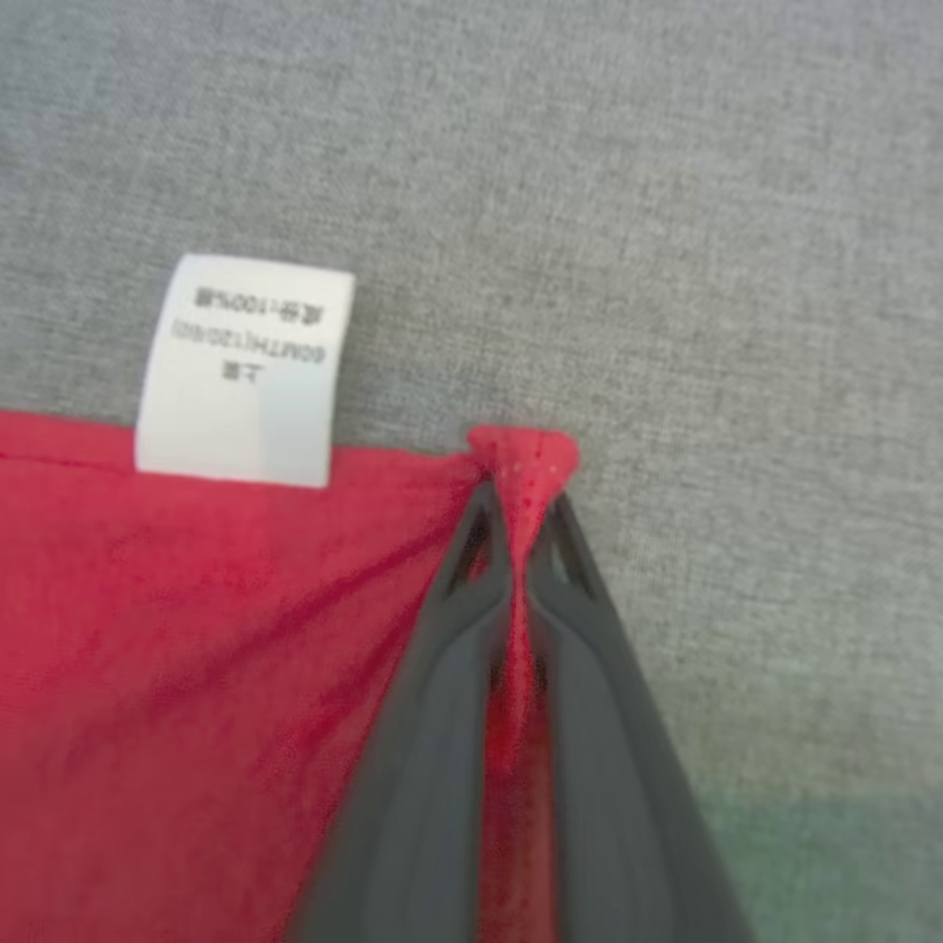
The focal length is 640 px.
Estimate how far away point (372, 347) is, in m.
0.097
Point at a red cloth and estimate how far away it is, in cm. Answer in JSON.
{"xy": [47, 652], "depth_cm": 8.5}
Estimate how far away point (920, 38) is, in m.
0.116
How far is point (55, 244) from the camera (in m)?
0.095
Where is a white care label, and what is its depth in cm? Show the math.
Pixel: (245, 351)
Edges: (228, 479), (258, 261)
Apparent span = sqrt((258 - 228)^2 + (479 - 261)^2) = 220 px
Physical span ≈ 3.1 cm
Distance from the camera = focal length * physical span / apparent span = 640 * 3.1 / 220 = 9.0 cm
